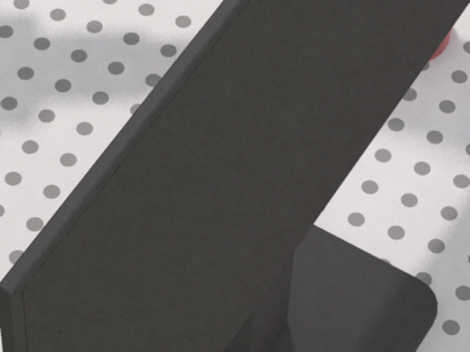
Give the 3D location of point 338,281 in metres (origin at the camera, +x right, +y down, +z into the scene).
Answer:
(0.076, 0.077, 1.611)

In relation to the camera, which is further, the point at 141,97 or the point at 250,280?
the point at 141,97

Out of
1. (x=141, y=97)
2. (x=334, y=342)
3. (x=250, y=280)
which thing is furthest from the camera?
(x=141, y=97)

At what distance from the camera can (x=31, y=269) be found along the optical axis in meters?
1.029

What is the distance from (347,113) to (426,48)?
139 millimetres

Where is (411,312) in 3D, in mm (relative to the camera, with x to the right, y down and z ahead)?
(128, 99, 1598)

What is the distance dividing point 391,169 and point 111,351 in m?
0.524

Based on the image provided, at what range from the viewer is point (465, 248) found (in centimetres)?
164.3

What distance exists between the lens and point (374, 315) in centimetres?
159.6

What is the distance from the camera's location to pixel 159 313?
1.253m

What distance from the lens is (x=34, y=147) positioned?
1680 millimetres

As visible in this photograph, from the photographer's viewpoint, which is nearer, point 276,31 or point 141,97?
point 276,31

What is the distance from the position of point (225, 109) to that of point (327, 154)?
256 mm

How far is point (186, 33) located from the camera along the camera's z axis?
68.84 inches

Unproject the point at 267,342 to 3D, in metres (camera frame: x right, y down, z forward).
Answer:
(0.023, 0.119, 1.572)

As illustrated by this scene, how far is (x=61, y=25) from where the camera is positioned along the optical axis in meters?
1.748

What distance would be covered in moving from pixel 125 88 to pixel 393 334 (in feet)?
0.981

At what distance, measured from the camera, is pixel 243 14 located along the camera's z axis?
44.65 inches

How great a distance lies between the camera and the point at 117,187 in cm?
108.2

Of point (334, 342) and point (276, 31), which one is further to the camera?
point (334, 342)

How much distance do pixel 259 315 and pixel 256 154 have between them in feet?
0.844

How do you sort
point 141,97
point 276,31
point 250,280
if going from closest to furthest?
point 276,31 < point 250,280 < point 141,97

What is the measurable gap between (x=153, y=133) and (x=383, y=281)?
54.9 cm
